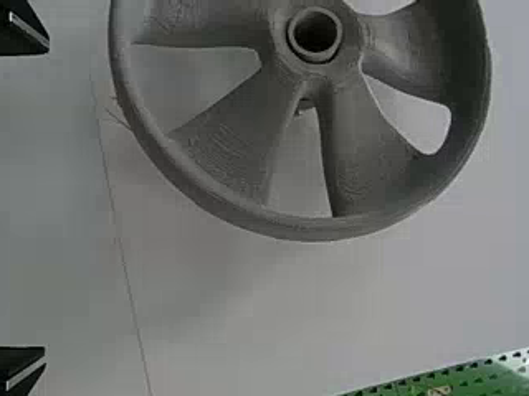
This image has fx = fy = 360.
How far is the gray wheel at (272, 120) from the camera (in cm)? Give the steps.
True size ≈ 24.7 cm
Edge pixels: (128, 120), (483, 120)
Size in the image = 483 - 128 = 355 px
Depth = focal length × true size / size in the image = 360 × 24.7 / 355 = 25.0 cm
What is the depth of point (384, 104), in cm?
36.7
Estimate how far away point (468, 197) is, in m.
0.356
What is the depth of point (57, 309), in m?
0.345
